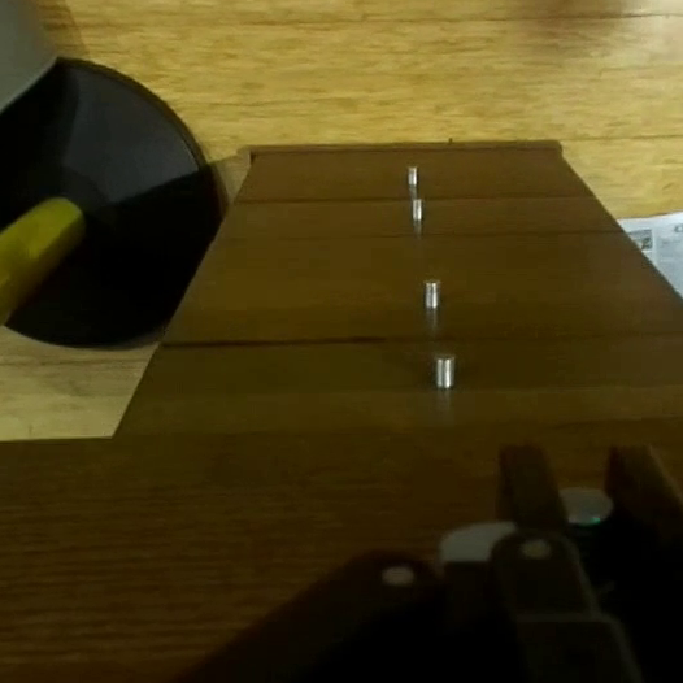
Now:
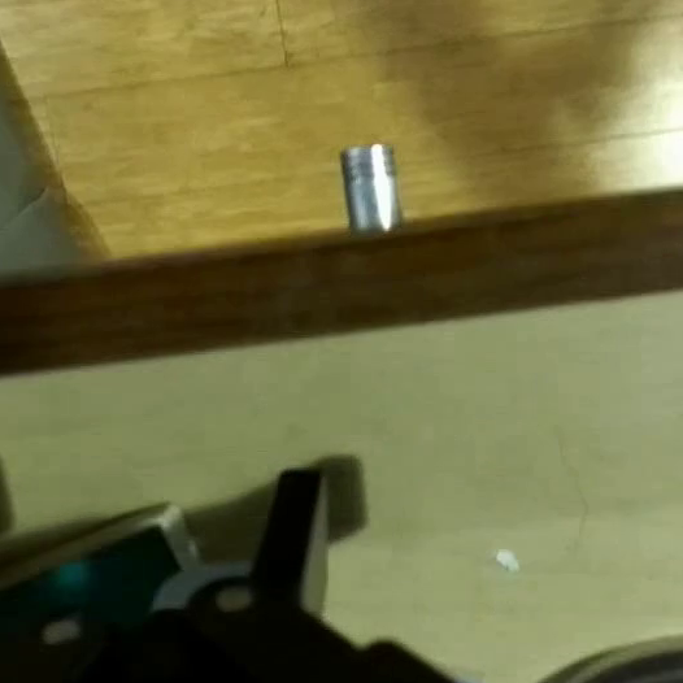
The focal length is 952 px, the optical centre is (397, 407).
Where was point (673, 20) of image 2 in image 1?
out of view
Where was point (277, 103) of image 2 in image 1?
out of view
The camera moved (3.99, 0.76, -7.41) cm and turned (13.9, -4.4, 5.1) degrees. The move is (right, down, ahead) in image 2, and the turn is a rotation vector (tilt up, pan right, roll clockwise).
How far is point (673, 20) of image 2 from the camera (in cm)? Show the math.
Same point in image 1: out of view, so can't triangulate
Estimated depth ≈ 116.0 cm
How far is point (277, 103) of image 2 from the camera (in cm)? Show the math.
Same point in image 1: out of view, so can't triangulate
Estimated depth ≈ 118.4 cm
